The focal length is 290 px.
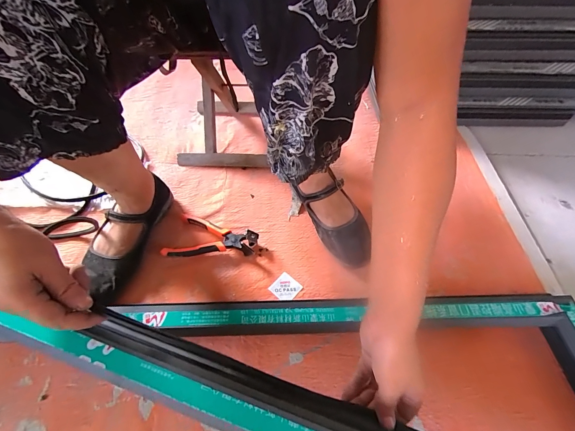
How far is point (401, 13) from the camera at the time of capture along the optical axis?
20.9 centimetres

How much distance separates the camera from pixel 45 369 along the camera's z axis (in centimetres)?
41.5

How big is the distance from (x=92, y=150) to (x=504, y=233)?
0.697m

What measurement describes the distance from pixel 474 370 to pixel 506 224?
304mm

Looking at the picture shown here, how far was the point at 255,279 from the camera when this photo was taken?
50.3 centimetres

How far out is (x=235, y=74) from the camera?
3.126 ft

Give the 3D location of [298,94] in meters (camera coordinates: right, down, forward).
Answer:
(0.009, -0.101, 0.244)

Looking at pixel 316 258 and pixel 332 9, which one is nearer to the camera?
pixel 332 9

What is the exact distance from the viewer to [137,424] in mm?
369

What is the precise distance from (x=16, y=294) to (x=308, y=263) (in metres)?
0.386

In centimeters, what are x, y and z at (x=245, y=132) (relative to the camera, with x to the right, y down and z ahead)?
(-10.8, -21.3, 75.4)

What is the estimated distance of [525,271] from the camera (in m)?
0.519

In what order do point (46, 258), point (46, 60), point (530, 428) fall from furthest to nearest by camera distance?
point (530, 428) → point (46, 258) → point (46, 60)

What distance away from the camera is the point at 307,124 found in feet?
0.893

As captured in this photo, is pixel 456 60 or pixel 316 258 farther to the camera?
pixel 316 258

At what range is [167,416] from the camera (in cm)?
37.6

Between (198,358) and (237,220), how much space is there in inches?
11.86

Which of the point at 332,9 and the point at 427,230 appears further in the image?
the point at 427,230

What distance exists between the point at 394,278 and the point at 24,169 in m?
0.394

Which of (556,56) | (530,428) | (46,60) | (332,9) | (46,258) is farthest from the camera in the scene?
(556,56)

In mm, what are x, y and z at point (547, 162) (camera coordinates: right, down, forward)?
(640, -130, 718)

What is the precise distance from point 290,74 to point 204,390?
0.304 m

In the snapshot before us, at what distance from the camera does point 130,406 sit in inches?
15.07
